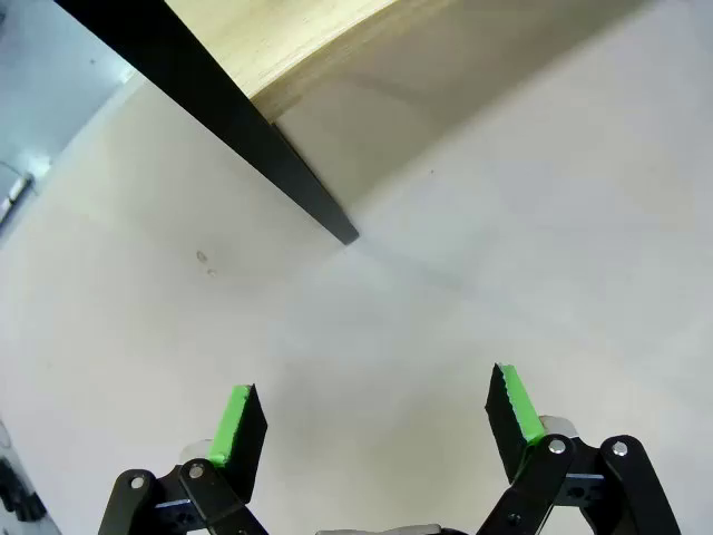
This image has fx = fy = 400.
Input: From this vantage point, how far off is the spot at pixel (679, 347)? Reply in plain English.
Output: The spot at pixel (679, 347) has a depth from the camera of 8 inches.
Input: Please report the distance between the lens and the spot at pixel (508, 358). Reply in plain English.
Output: The distance between the lens and the spot at pixel (508, 358) is 9 inches.
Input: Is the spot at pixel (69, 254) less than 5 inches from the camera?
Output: No
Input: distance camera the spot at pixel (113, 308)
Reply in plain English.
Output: The range from the camera to the spot at pixel (113, 308) is 9 inches.
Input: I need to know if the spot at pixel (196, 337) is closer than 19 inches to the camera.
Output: Yes
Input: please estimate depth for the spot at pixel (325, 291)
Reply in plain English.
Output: In this image, the depth of the spot at pixel (325, 291) is roughly 9 inches.
